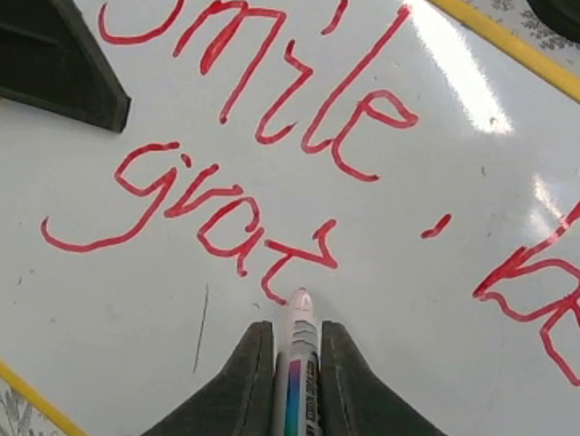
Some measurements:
<question>Find out if the point at [306, 335] is farther than 0.2 m from the camera
Answer in JSON.</question>
<answer>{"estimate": false}</answer>
<question>What depth would a depth sensor at the camera report for the point at [96, 181]? Answer in m. Answer in JSON.</question>
<answer>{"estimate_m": 0.232}</answer>
<question>Which of these is closer to the viewer: the point at [361, 412] or the point at [257, 319]? Answer in JSON.</question>
<answer>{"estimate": "point at [361, 412]"}</answer>
